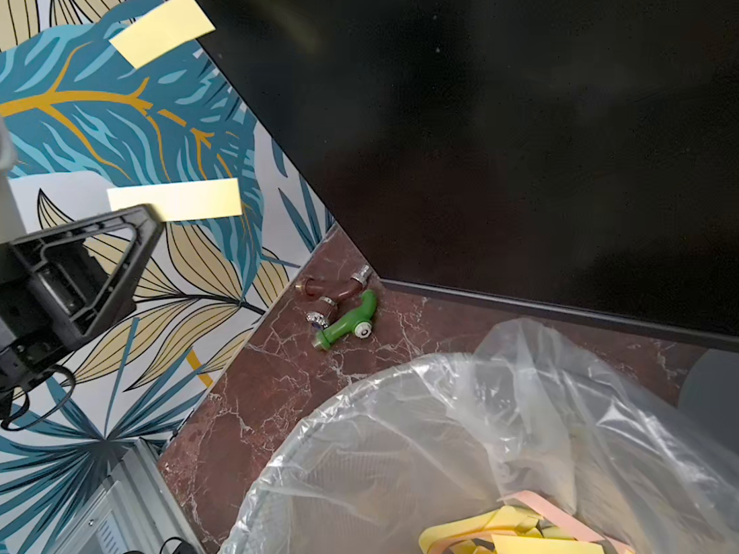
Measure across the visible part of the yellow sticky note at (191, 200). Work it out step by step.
True span ≈ 7.7 cm
Edges: (111, 207), (240, 197)
Span in pixels = √((240 − 111)² + (207 − 197)²) = 129 px
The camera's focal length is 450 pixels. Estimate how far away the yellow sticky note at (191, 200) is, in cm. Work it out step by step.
Distance from the camera = focal length × true span / span in pixels = 450 × 7.7 / 129 = 26.9 cm
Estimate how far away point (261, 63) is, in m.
0.228
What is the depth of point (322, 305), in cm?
63.6
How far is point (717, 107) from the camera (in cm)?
14.8
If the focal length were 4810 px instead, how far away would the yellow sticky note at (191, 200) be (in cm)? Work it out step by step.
Distance from the camera = focal length × true span / span in pixels = 4810 × 7.7 / 129 = 287.1 cm
